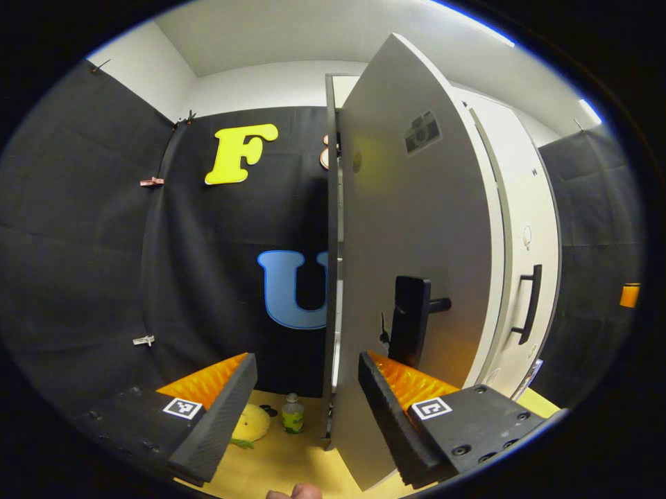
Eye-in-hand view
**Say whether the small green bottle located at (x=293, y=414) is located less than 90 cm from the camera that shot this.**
Yes

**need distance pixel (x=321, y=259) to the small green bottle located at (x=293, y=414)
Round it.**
Approximately 61 cm.

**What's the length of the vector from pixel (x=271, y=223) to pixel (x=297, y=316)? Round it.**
Estimated: 41 cm.

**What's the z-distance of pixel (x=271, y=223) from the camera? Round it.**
I'd say 79 cm.

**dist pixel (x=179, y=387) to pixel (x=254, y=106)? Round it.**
About 118 cm.

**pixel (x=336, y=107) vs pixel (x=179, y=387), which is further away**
Pixel (x=336, y=107), I'd say.

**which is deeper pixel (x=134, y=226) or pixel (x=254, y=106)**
I think pixel (x=254, y=106).

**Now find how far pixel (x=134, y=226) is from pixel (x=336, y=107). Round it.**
Somewhere around 83 cm.

